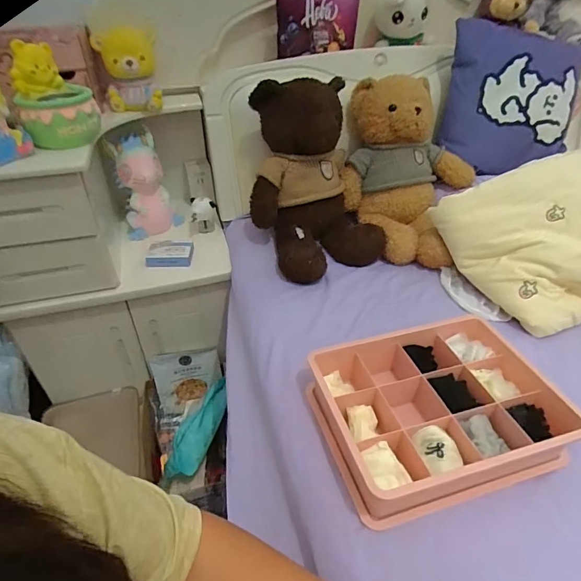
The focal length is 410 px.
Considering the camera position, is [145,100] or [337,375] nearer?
[337,375]

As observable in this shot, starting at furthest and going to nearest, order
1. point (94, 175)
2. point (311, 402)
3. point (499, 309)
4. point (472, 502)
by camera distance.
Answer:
point (94, 175) → point (499, 309) → point (311, 402) → point (472, 502)

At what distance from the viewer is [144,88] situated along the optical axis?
89.9 cm

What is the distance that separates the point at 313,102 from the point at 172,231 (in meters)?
0.474

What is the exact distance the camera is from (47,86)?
0.742 metres

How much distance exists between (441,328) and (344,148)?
1.741 ft

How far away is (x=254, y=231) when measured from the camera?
3.033 ft

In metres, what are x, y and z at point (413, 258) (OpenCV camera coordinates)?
(0.261, -0.068, 0.881)

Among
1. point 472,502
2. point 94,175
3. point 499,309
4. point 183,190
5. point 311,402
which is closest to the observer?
point 472,502

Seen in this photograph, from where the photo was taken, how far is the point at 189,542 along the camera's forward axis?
0.381m

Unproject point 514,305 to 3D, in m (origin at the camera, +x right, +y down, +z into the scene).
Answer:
(0.402, 0.028, 0.745)

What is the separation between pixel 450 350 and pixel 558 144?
2.343 feet

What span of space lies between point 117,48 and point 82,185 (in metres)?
0.334

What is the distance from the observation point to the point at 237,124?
95.1cm

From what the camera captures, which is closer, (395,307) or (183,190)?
(395,307)

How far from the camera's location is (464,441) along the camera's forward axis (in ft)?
1.696

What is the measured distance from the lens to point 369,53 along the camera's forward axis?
0.994 meters

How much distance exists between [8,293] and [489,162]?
1123 millimetres

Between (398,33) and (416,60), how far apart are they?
7.7 cm

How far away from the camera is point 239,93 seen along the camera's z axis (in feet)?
3.012

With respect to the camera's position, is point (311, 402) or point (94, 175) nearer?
point (311, 402)

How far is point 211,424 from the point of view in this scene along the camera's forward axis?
0.962 m

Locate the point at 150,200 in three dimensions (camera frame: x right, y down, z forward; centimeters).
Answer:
(-34.5, -22.1, 100.6)
